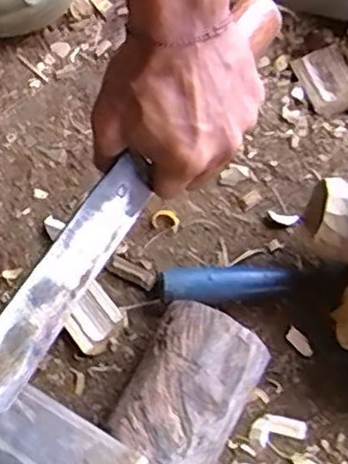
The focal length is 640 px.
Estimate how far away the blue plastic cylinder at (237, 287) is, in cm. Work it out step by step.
Edge pixels: (157, 286), (296, 283)
Actual size ≈ 10.2 cm
Apparent size = √((296 − 157)² + (286 − 283)²) = 139 px
Depth = focal length × actual size / apparent size = 640 × 10.2 / 139 = 47.0 cm
